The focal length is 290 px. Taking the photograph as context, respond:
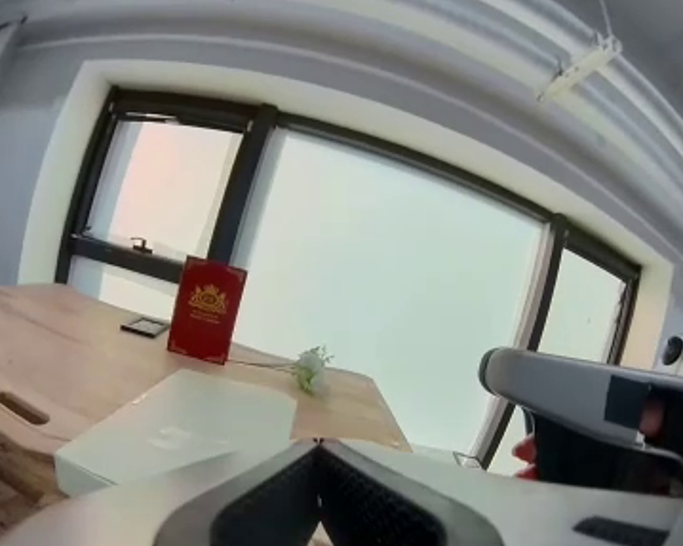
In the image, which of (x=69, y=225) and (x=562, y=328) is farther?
(x=562, y=328)

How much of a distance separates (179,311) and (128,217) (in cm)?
95.4

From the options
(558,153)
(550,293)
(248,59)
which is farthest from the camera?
(550,293)

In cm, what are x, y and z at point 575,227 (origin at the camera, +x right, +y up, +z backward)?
(142.6, 30.0, -151.1)

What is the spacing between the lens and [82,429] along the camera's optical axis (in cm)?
28.6

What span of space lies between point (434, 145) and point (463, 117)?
194 millimetres

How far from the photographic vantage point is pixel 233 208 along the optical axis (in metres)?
1.23

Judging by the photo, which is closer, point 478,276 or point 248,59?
point 248,59

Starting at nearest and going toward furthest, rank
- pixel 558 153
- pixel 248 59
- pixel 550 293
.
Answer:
pixel 248 59, pixel 558 153, pixel 550 293

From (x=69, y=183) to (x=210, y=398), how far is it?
146.9 centimetres

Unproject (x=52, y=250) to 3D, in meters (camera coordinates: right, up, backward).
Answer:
(-1.431, 0.148, -1.042)

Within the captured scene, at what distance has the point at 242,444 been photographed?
325 millimetres

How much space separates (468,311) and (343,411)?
103.1cm

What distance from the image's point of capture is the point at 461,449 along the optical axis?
1425 millimetres

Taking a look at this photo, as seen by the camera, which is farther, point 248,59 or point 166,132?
point 166,132

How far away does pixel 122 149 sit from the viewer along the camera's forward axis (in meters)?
1.24

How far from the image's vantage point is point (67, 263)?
1.14m

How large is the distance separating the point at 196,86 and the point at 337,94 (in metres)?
0.69

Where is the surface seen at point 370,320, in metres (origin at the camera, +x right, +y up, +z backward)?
(0.140, -0.231, -1.384)

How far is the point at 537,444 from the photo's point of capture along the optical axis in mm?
123

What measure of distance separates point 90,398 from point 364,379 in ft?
2.70

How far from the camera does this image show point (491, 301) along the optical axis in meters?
1.46

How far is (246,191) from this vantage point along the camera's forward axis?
1243 mm
